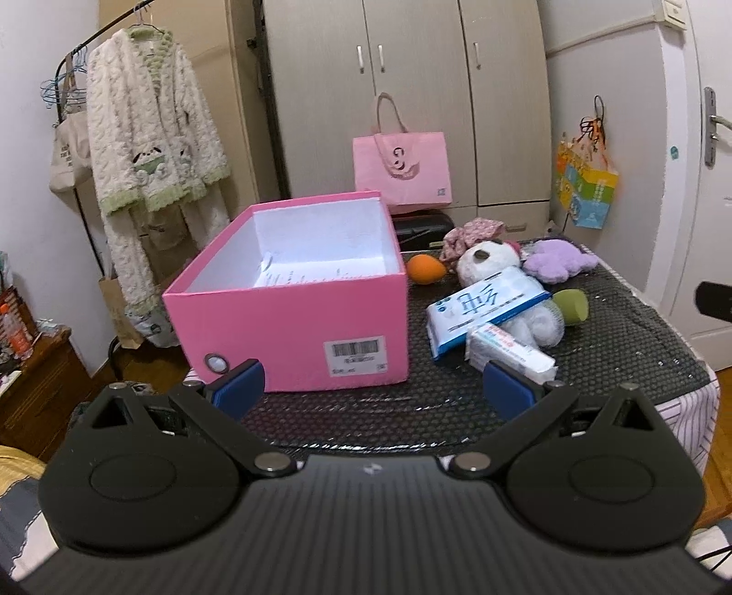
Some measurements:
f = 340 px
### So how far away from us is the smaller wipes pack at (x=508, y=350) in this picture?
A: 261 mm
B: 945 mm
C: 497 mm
A

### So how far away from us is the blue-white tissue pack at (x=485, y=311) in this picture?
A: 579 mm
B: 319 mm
B

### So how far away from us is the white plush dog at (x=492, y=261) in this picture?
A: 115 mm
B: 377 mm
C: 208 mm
B

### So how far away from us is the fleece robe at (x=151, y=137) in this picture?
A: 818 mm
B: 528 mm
A

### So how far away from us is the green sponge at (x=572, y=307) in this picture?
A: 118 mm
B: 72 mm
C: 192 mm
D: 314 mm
D

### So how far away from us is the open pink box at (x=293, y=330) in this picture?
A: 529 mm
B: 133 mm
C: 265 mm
C

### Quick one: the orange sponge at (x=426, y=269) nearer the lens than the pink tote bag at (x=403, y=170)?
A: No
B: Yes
B

